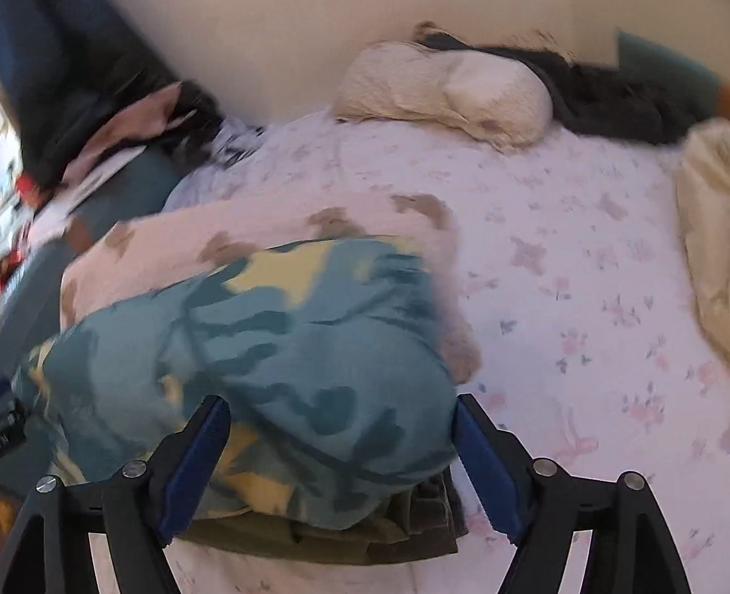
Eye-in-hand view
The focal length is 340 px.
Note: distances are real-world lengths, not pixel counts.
Q: What's the straight distance from pixel (254, 411) over to pixel (490, 124)?
A: 68.8 cm
Q: Does pixel (558, 87) appear deeper in the image than pixel (385, 360)?
A: Yes
Q: Is it more than 8 cm from the camera to pixel (283, 323)?
A: Yes
Q: Is pixel (490, 124) more in the foreground than pixel (297, 334)?
A: No
Q: How far does the camera sit from pixel (254, 411)?
A: 11.9 cm
Q: what is distance of pixel (259, 332) to the camera
A: 13.0 cm
